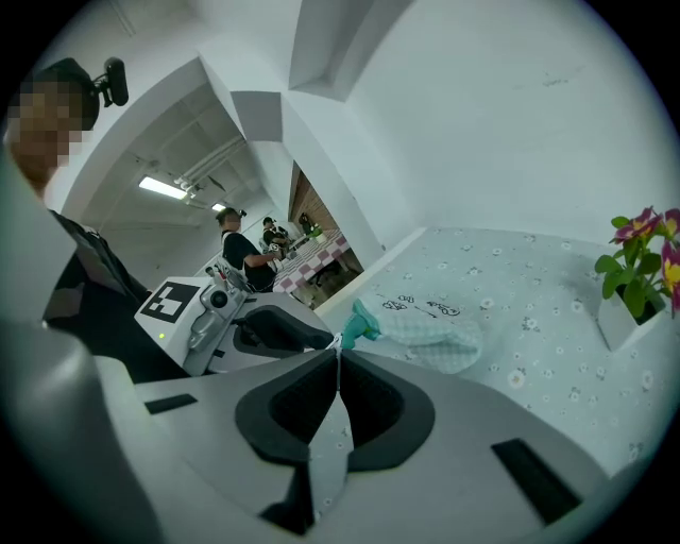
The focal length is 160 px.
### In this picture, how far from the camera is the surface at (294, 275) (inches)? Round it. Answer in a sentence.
The surface at (294, 275) sits 48 in from the camera.

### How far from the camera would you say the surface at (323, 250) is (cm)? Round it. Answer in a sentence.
Measured from the camera, the surface at (323, 250) is 124 cm away.

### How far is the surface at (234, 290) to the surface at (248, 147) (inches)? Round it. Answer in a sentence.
A straight line from the surface at (234, 290) to the surface at (248, 147) would be 123 in long.

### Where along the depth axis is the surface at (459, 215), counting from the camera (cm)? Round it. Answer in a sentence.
The range from the camera to the surface at (459, 215) is 42 cm.

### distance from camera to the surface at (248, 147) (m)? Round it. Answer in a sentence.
The z-distance from the camera to the surface at (248, 147) is 2.06 m.

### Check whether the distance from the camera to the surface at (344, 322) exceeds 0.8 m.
No

